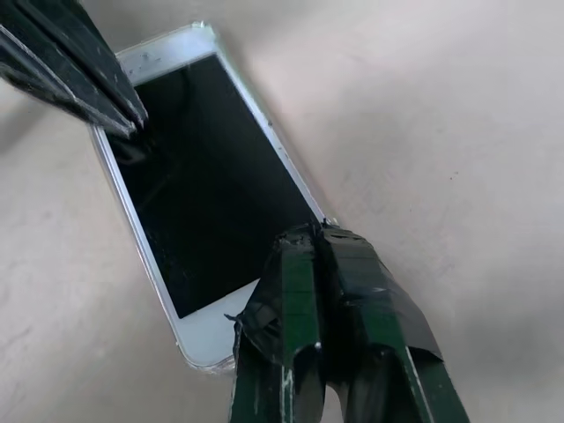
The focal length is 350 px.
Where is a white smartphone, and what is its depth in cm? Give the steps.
Pixel: (208, 184)
Edge pixels: (131, 225), (288, 157)
Apparent span = sqrt((288 - 131)**2 + (225 - 157)**2) = 171 px
Actual span ~ 5.6 cm
Depth = focal length * actual span / apparent span = 350 * 5.6 / 171 = 11.5 cm
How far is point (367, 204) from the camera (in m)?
0.11
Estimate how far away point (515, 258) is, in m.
0.10
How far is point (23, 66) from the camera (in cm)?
9.2
